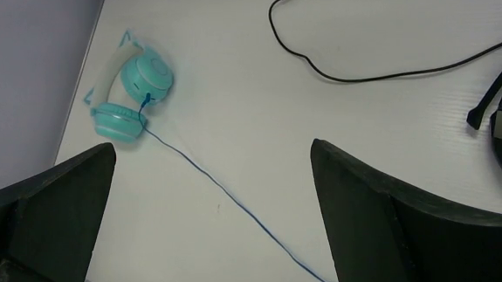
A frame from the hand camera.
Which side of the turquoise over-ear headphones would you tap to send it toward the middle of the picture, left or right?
left
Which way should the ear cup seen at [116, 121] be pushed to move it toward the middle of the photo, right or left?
right
